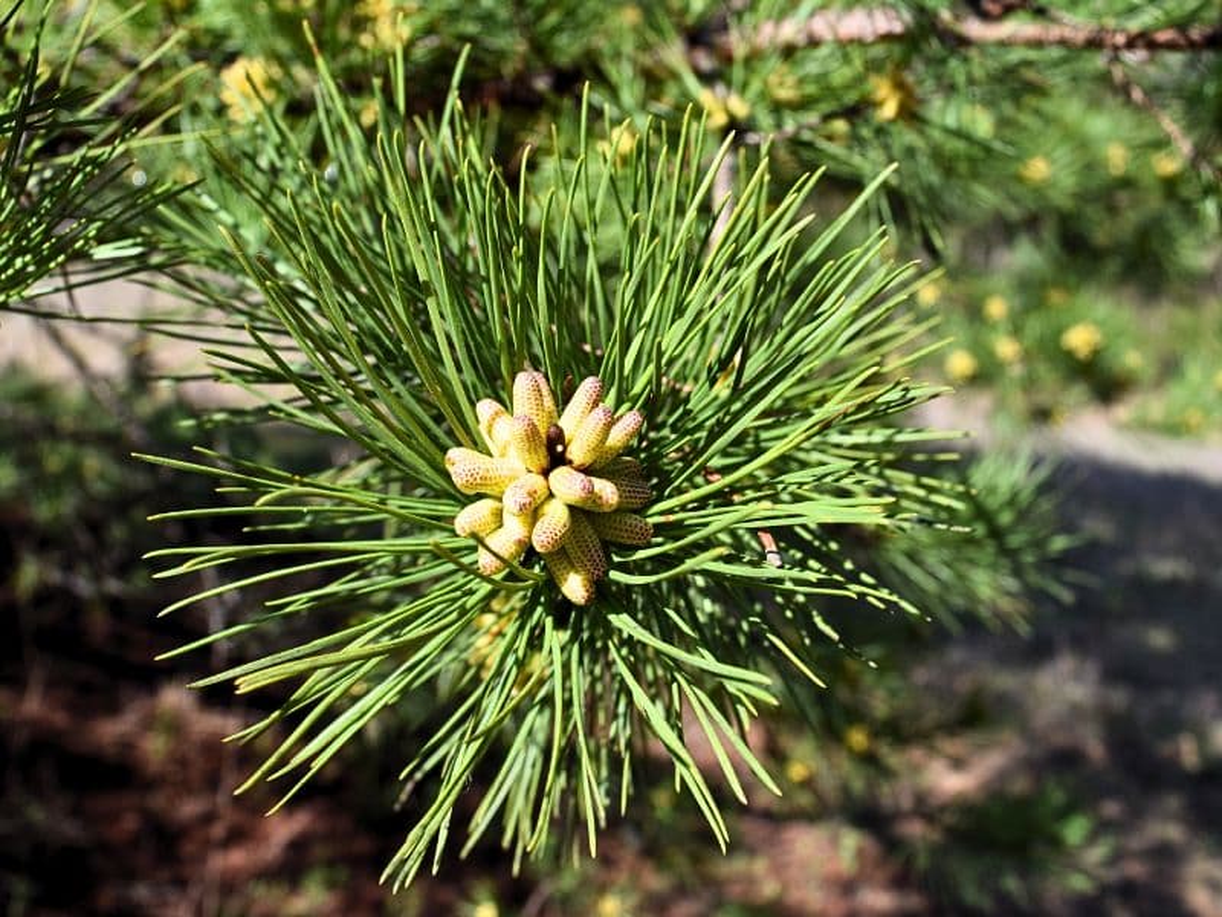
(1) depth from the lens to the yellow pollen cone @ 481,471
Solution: Looks like 20.3cm.
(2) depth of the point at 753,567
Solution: Looks like 20.6cm.
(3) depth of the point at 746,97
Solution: Looks like 29.9cm.
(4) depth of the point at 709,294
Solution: Looks like 22.0cm.
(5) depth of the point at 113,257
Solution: Looks like 24.0cm.
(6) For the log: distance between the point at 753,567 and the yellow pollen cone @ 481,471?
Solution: 4.6cm
